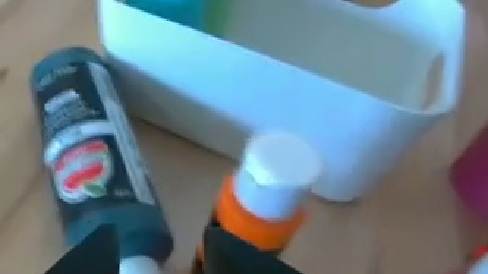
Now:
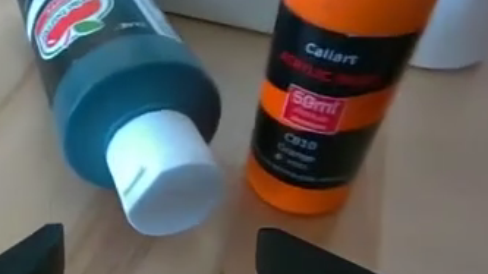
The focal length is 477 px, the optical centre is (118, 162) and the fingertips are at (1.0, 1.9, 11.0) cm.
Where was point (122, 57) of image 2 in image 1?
[116, 223]
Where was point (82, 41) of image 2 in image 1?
[91, 201]
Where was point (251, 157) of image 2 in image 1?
out of view
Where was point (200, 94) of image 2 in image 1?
[161, 244]
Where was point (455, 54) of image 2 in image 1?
[344, 192]
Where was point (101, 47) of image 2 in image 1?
[103, 210]
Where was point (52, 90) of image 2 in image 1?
[65, 222]
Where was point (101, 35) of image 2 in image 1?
[104, 201]
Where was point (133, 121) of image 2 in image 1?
[124, 261]
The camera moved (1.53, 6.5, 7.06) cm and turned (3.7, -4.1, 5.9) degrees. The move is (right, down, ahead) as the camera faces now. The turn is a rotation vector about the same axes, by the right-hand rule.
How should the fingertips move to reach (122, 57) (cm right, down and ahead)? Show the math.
Same point in image 1: (116, 223)
Lens distortion: small
Corrected for the turn = (116, 223) rotated by (-3.7, 4.1, -5.9) degrees = (158, 253)
Parallax in y = 253 - 57 = 196 px
Pixels from centre = 253 - 162 = 91 px
Depth = (focal length * move down - pixels from centre * move ahead) / parallax = (477 * 6.5 - 91 * 7.06) / 196 = (3100.5 - 642.46) / 196 = 2458.04 / 196 = 12.5 cm
Right of the camera = (x - centre x) * depth / focal length = (122 - 118) * 12.5 / 477 = 0.1 cm
Down from the camera = (y - centre y) * depth / focal length = (57 - 162) * 12.5 / 477 = -2.8 cm
Offset = (right, down, depth) - fingertips = (0.1, -2.8, 12.5) - (1.0, 1.9, 11.0) = (-0.9, -4.7, 1.5) cm
Between the fingers? no
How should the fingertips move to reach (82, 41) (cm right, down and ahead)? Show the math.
Same point in image 1: (91, 201)
Lens distortion: small
Corrected for the turn = (91, 201) rotated by (-3.7, 4.1, -5.9) degrees = (131, 233)
Parallax in y = 233 - 41 = 192 px
Pixels from centre = 233 - 162 = 71 px
Depth = (focal length * move down - pixels from centre * move ahead) / parallax = (477 * 6.5 - 71 * 7.06) / 192 = (3100.5 - 501.26) / 192 = 2599.24 / 192 = 13.5 cm
Right of the camera = (x - centre x) * depth / focal length = (82 - 118) * 13.5 / 477 = -1.0 cm
Down from the camera = (y - centre y) * depth / focal length = (41 - 162) * 13.5 / 477 = -3.4 cm
Offset = (right, down, depth) - fingertips = (-1.0, -3.4, 13.5) - (1.0, 1.9, 11.0) = (-2.0, -5.3, 2.5) cm
Between the fingers? no
